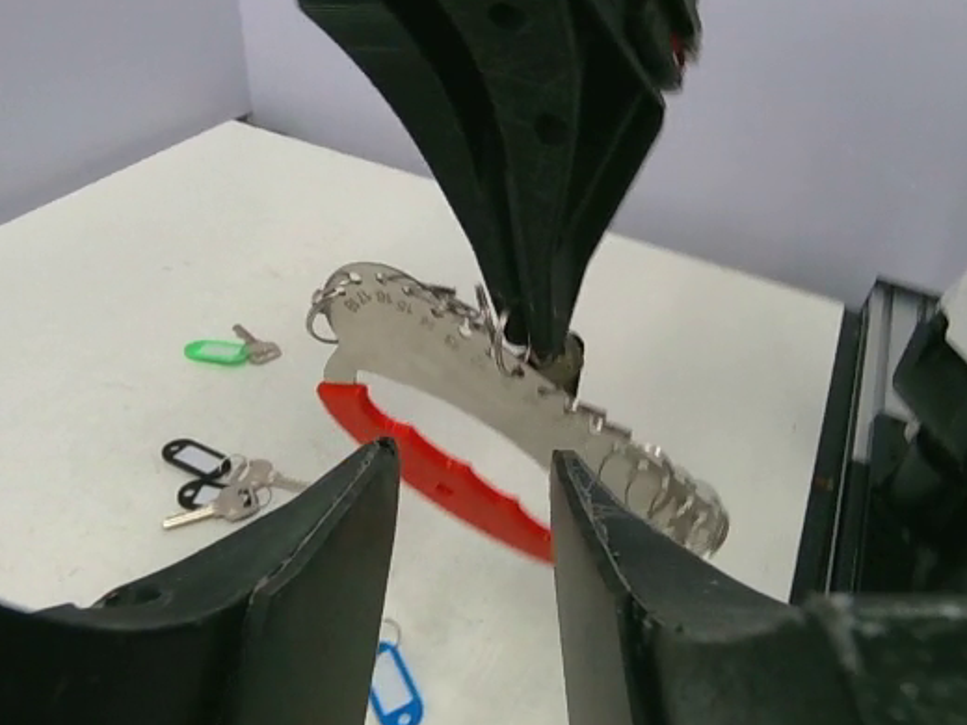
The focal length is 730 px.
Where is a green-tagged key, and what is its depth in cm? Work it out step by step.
Pixel: (207, 350)
Opposite edges: (185, 353), (248, 353)
Size in pixels = 248 - 185 = 63 px
Physical size: about 4.6 cm
Distance = focal length * physical size / size in pixels = 730 * 4.6 / 63 = 53.3 cm
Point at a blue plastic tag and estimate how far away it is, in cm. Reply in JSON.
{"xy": [397, 703], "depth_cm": 35.1}
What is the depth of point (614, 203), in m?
0.219
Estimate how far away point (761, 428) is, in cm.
52.7
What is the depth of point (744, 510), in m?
0.467
